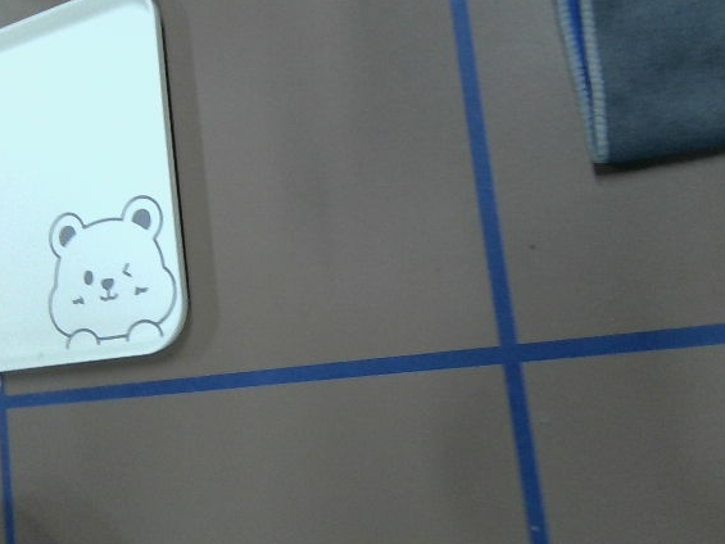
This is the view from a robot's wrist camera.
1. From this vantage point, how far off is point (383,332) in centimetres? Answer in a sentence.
The distance between the lens and point (383,332) is 35.5 cm.
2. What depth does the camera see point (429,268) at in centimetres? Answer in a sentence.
The camera is separated from point (429,268) by 34.7 cm.
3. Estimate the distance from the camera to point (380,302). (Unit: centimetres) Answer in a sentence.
The depth at point (380,302) is 35.6 cm.
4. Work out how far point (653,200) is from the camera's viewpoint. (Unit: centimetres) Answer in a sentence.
The camera sees point (653,200) at a depth of 30.7 cm.
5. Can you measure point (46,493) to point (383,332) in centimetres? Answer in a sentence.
The 3D distance between point (46,493) and point (383,332) comes to 29.0 cm.
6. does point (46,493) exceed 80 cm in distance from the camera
no
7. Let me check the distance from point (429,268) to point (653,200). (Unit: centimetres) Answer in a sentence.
The real-world distance between point (429,268) and point (653,200) is approximately 12.4 cm.
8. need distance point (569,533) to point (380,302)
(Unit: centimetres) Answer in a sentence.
distance from point (569,533) to point (380,302) is roughly 16.0 cm
